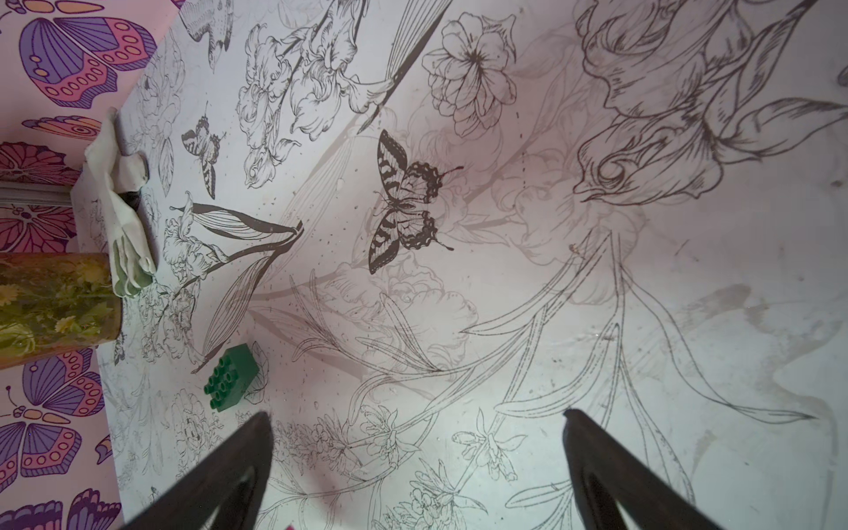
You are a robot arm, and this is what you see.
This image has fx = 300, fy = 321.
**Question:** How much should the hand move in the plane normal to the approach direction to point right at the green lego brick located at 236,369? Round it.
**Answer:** Left by 7 inches, down by 5 inches.

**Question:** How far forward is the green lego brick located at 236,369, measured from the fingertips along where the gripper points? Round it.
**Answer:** Around 6 inches.

